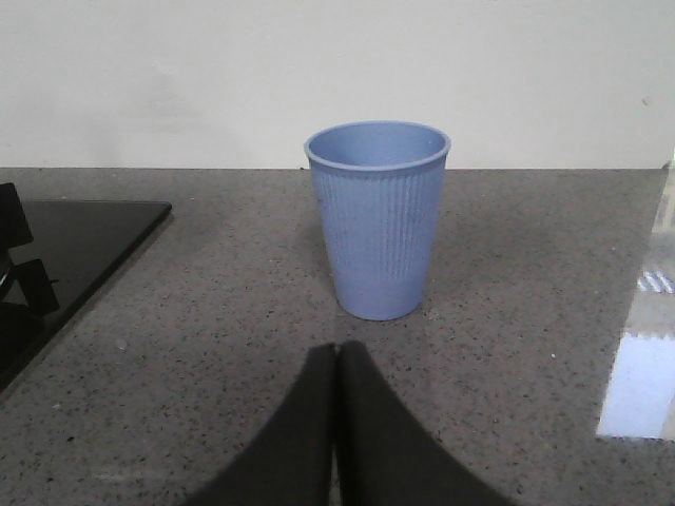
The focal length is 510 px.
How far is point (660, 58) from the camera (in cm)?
45.3
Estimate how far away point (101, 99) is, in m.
0.545
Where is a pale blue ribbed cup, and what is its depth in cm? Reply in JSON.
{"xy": [378, 171], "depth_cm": 25.8}
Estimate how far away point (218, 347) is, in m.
0.307
